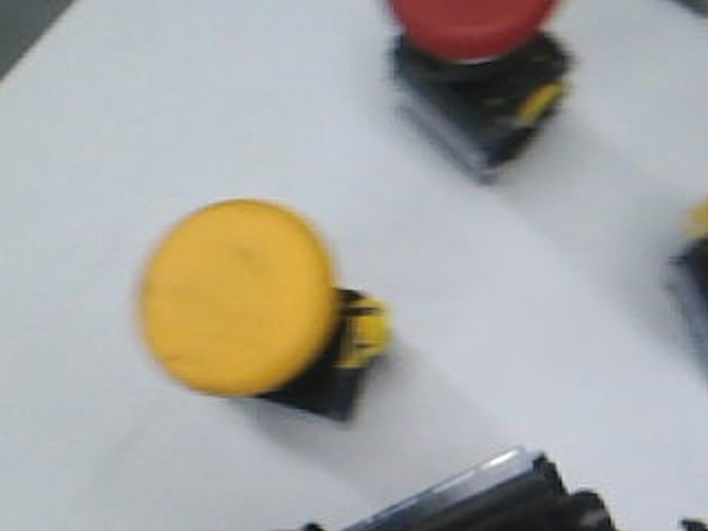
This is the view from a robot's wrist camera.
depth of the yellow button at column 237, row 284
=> It's about 204 mm away.
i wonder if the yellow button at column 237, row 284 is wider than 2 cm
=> Yep
